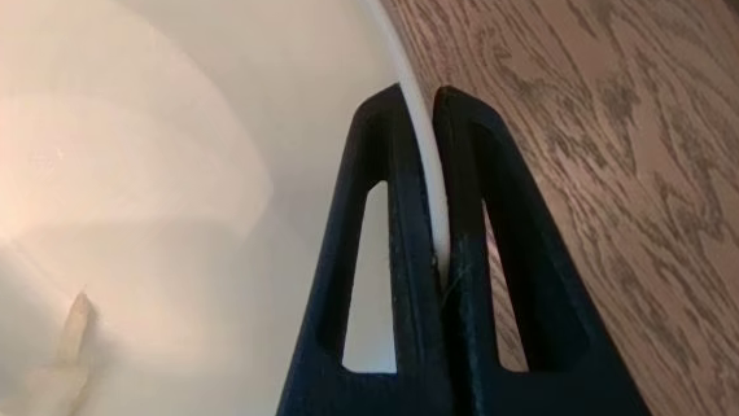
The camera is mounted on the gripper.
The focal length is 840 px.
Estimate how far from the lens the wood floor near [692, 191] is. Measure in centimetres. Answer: 68.8
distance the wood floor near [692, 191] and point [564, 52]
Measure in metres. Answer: 0.155
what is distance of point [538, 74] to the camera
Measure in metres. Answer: 0.690
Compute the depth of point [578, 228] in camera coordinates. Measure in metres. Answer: 0.680
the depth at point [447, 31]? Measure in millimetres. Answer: 690
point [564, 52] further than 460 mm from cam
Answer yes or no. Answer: Yes.
